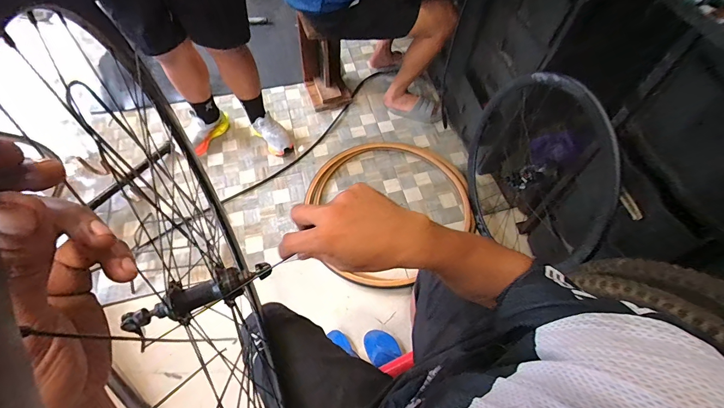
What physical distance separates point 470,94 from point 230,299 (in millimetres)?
1256

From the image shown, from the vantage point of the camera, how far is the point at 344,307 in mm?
1188

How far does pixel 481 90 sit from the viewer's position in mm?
1396

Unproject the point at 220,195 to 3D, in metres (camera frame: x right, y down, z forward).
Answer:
(-0.587, -0.037, 1.434)

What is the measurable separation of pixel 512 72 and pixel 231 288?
1.197 meters

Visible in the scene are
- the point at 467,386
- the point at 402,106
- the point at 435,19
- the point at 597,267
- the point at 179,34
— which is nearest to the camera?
the point at 467,386

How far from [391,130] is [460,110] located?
327mm

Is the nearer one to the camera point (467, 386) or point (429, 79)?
point (467, 386)

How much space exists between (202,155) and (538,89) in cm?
131.3

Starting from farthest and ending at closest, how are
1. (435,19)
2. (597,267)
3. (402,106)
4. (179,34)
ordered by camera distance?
(402,106), (435,19), (179,34), (597,267)

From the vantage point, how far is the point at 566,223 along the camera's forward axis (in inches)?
41.03

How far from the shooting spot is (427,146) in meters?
1.573

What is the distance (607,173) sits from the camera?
0.794m

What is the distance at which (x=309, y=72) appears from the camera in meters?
1.702

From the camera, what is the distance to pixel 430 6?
3.977 feet

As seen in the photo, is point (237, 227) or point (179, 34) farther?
point (237, 227)

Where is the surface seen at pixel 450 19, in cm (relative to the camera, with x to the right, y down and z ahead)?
(32.1, -67.3, 126.1)

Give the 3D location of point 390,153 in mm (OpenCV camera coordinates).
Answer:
(125, -221, 1514)

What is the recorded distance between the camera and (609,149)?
2.558ft

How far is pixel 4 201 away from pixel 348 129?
152.0cm

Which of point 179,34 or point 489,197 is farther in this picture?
point 489,197

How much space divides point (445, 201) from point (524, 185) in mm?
357

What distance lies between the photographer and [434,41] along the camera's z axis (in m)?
1.326
